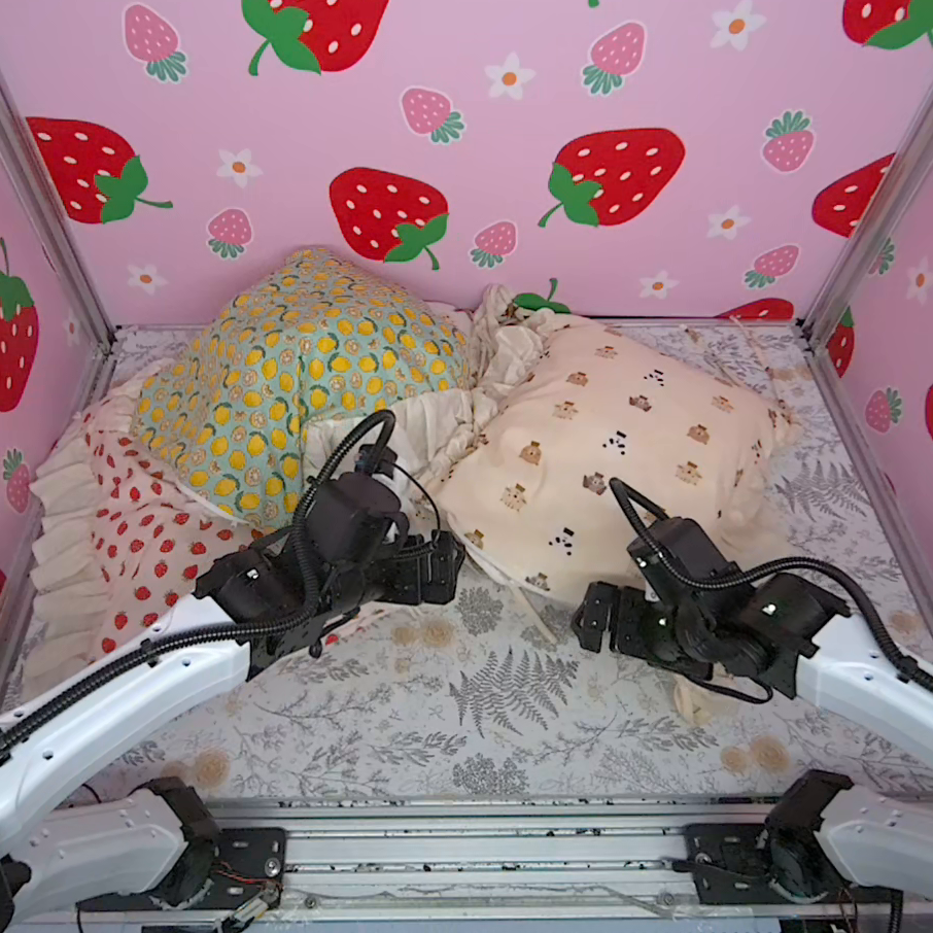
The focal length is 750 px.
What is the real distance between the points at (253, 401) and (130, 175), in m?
0.43
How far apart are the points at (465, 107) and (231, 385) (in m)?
0.48
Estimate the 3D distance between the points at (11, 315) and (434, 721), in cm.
76.7
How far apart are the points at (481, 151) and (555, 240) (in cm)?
19.8
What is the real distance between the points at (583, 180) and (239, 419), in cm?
60.7
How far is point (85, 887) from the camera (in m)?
0.55
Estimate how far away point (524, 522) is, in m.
0.90
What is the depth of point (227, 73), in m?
0.96
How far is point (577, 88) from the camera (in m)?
0.97
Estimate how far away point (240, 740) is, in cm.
83.8
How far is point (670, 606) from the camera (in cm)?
65.6
